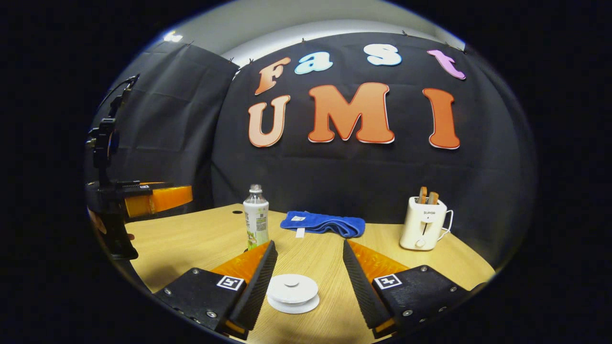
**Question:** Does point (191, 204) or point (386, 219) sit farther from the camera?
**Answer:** Point (191, 204).

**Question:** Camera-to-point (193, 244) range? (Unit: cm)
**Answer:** 32.2 centimetres.

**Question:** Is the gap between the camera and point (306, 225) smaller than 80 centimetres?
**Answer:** Yes.

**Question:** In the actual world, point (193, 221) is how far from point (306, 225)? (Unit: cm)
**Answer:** 49.6 centimetres.

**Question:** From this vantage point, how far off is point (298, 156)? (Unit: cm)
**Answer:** 68.4 centimetres.

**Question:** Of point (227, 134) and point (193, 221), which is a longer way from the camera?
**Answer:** Point (227, 134).

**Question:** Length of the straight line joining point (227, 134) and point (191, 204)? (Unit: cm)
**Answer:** 63.5 centimetres.

